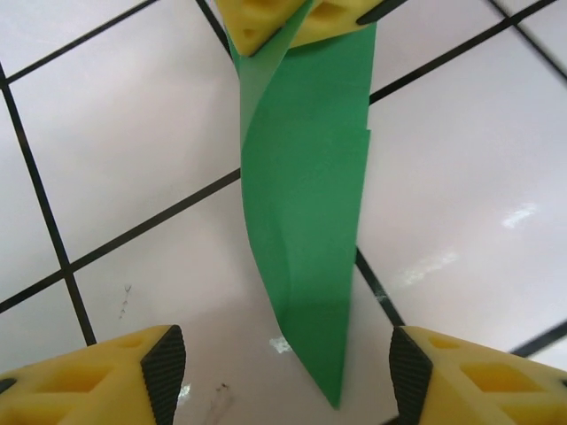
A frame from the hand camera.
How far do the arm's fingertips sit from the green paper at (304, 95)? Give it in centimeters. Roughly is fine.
9cm, roughly.
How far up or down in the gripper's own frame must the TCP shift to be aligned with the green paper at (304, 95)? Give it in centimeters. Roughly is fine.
It's 5cm up in the gripper's frame.
